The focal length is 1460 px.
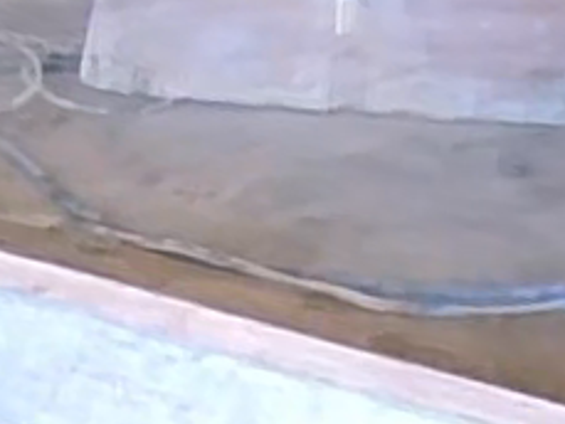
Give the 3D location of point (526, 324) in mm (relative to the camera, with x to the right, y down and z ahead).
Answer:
(155, 72, 923)

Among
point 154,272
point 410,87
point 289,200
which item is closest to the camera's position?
point 154,272

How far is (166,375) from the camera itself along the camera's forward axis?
27.35 inches

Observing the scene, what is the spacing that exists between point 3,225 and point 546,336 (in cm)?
41.0

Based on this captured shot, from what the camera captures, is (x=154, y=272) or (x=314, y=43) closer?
(x=154, y=272)

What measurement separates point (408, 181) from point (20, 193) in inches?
12.55

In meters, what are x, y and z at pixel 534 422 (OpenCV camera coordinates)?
(0.106, 0.089, 0.612)

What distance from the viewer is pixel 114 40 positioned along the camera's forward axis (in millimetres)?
1516

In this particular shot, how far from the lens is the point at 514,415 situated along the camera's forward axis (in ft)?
2.036

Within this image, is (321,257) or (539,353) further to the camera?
(321,257)

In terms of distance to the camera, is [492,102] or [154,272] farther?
[492,102]

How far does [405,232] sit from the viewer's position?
3.731ft

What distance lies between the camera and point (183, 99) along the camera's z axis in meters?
1.505

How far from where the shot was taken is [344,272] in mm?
1052

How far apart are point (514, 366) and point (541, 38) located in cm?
66.8

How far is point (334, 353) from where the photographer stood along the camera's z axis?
679 millimetres

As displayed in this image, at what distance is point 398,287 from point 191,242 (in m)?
0.158

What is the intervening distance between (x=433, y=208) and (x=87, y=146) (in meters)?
0.435

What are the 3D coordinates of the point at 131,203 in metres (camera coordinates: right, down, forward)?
(-0.120, -0.007, 1.197)

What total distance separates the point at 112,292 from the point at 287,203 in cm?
46.8

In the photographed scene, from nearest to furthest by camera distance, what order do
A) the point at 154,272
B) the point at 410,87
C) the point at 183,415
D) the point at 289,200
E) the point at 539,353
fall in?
the point at 183,415
the point at 539,353
the point at 154,272
the point at 289,200
the point at 410,87

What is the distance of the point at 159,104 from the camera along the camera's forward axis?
1501 millimetres

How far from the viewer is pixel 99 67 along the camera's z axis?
151.8 cm
